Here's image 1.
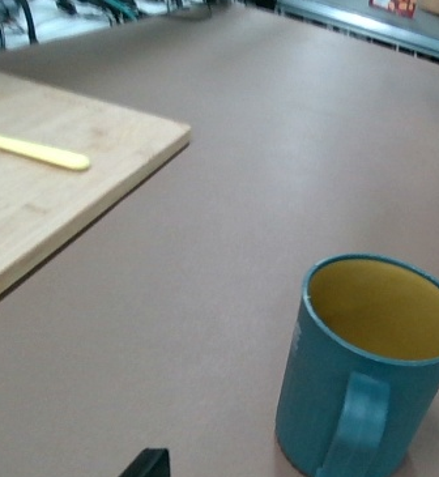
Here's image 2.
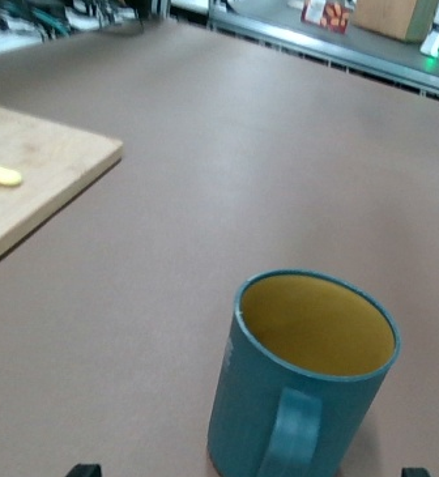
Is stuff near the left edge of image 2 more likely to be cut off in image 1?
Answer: No.
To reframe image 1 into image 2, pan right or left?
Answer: Right.
